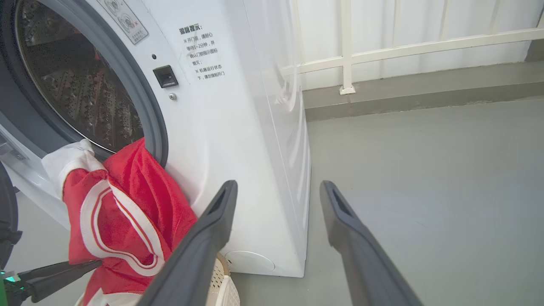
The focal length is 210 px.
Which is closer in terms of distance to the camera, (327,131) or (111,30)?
(111,30)

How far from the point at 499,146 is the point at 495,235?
1.178 ft

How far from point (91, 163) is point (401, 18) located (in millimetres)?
1048

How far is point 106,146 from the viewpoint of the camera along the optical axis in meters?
0.428

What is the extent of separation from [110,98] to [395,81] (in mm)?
1089

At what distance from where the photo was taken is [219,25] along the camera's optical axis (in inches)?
6.42

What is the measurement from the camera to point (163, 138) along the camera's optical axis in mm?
271

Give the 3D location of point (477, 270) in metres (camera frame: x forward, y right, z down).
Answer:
(0.378, 0.394, 0.221)

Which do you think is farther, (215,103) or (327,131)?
(327,131)

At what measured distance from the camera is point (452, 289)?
365 mm

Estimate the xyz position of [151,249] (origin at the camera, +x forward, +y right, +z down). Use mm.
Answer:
(291, -170, 135)

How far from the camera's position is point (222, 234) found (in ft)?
0.257

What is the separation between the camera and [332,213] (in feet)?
0.259

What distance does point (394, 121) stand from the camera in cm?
84.0

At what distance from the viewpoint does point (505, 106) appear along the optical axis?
768 millimetres

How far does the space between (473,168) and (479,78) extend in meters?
0.530

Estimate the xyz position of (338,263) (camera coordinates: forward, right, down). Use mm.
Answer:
(451, 144, 238)

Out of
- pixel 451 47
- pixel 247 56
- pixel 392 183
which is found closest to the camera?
pixel 247 56

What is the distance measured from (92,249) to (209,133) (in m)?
0.222

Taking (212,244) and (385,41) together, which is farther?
(385,41)

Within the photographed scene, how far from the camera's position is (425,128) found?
769mm

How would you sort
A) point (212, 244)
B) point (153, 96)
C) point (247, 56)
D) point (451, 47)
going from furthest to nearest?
point (451, 47) > point (153, 96) > point (247, 56) > point (212, 244)
